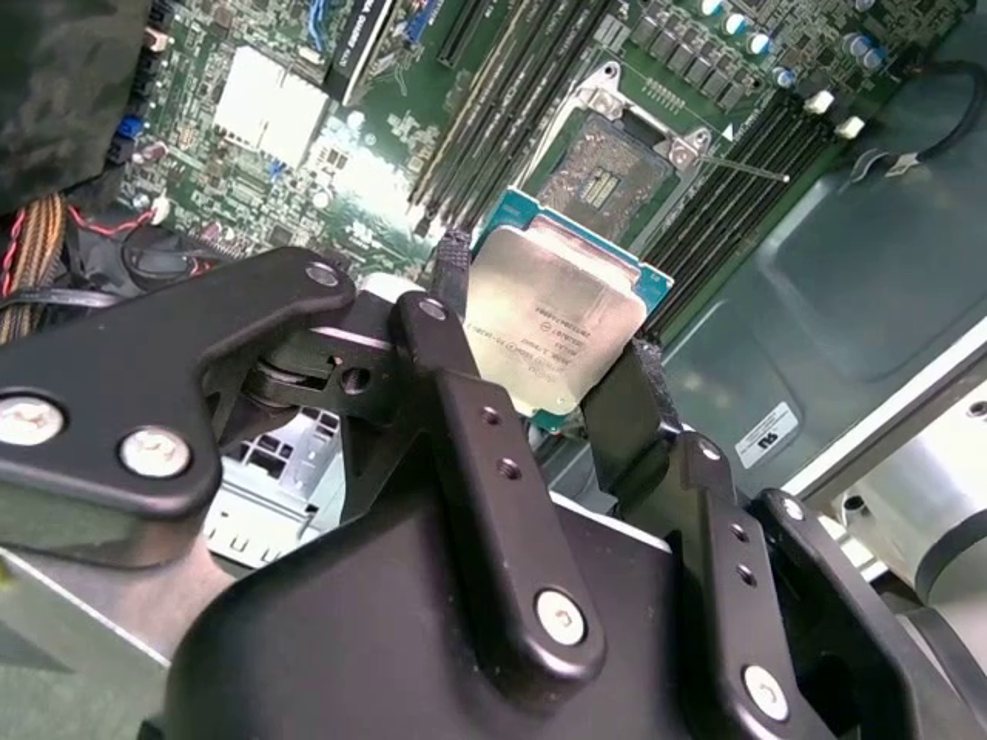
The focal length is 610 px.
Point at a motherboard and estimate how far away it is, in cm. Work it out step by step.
Pixel: (358, 130)
Endpoints: (130, 163), (827, 163)
Size in the image = 827 - 130 = 697 px
True size ~ 35.5 cm
Distance = focal length * true size / size in the image = 610 * 35.5 / 697 = 31.1 cm
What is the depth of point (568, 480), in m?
0.397
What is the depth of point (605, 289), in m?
0.139
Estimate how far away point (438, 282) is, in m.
0.129
